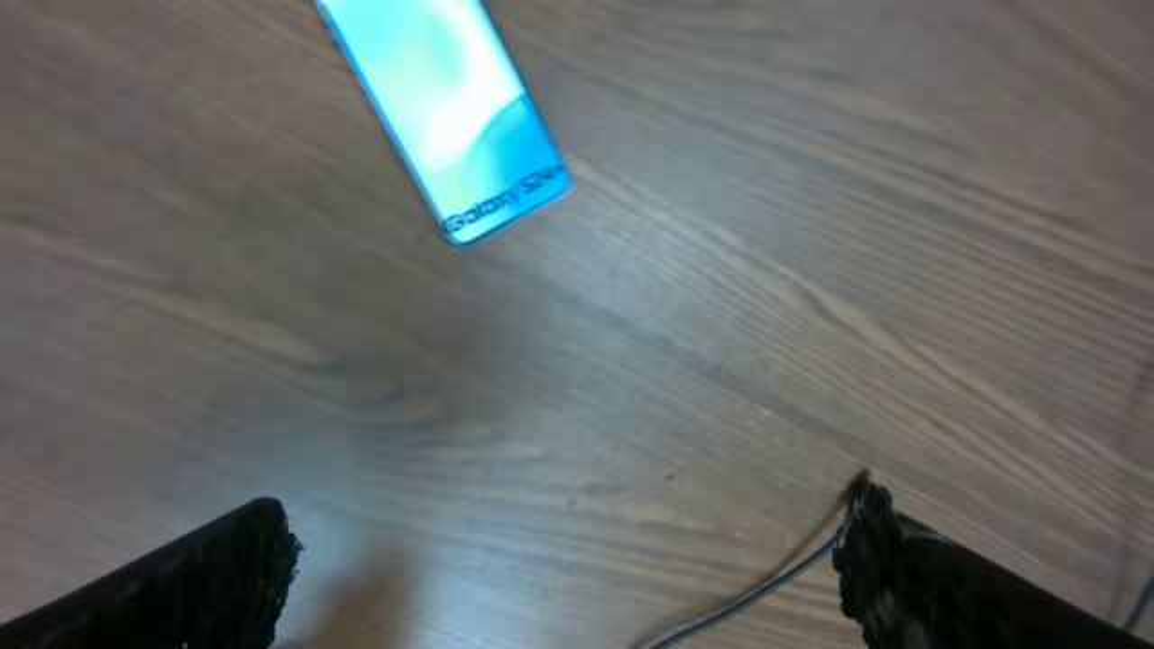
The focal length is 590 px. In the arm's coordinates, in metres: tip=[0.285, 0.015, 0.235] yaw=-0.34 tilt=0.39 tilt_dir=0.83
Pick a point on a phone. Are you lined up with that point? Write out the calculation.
Phone: at (422, 47)
Where the gripper would land: (508, 343)
Error right in the picture: about -0.044 m
Error up in the picture: about 0.156 m
Picture right, in the arm's axes = (cos(yaw), sin(yaw)) = (cos(-0.34), sin(-0.34)) = (0.943, -0.333)
Picture up, in the arm's axes = (-sin(yaw), cos(yaw)) = (0.333, 0.943)
Move = error right * picture right + error up * picture up = -0.044 * (0.943, -0.333) + 0.156 * (0.333, 0.943) = (0.010, 0.162) m
New position = tip + move = (0.285, 0.015) + (0.010, 0.162) = (0.295, 0.177) m
Distance to move = sqrt(0.010^2 + 0.162^2) = 0.162 m
Lined up (within 0.02 m)? 0.162 >= 0.02, so no
